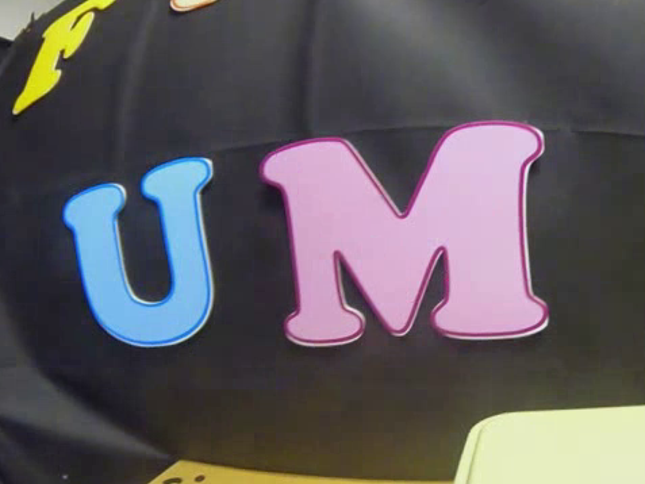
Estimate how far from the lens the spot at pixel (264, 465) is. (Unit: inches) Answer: 28.2 inches
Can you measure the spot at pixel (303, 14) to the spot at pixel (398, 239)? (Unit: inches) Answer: 15.6 inches
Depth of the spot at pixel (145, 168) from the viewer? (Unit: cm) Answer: 62.9 centimeters
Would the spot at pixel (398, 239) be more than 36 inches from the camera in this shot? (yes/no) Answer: No
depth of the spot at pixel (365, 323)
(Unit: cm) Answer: 56.9 centimeters
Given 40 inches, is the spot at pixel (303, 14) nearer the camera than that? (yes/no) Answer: Yes
